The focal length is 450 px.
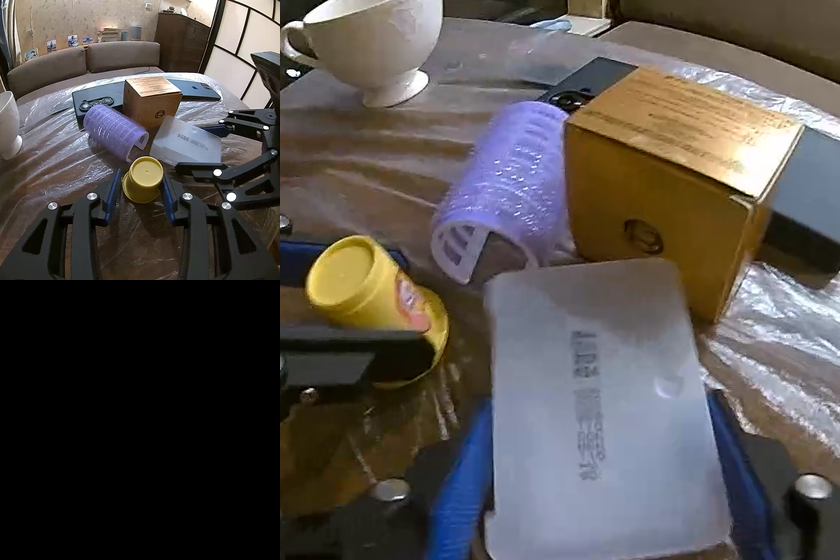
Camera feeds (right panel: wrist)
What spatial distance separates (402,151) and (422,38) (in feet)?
0.211

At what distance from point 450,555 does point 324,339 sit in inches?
2.24

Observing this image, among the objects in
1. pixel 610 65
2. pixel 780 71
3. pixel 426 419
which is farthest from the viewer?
pixel 780 71

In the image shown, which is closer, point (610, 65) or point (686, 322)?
point (686, 322)

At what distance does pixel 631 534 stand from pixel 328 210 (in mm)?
185

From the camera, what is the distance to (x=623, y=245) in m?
0.131

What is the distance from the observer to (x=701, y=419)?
90 mm

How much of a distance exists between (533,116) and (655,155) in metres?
0.068

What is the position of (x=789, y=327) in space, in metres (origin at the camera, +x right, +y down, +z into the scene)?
(0.075, 0.015, 0.132)

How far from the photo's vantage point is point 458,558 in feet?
0.226

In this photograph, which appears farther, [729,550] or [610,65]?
[610,65]

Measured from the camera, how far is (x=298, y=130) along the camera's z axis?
0.797 feet

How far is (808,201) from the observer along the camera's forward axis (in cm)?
14.6

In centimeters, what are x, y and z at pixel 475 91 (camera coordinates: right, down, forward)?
(-5.1, -10.9, 24.0)

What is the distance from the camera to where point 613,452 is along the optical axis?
0.088 metres

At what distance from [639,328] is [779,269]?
75 millimetres

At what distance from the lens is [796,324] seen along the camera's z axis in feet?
0.436

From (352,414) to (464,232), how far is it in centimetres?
6.8

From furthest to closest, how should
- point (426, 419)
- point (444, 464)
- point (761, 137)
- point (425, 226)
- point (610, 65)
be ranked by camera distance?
point (610, 65) > point (425, 226) > point (426, 419) > point (761, 137) > point (444, 464)

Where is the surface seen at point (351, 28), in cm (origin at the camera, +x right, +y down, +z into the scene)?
(-10.7, -12.5, 17.9)

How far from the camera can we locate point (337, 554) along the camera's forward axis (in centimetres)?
5.7

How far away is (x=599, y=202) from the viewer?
0.125m
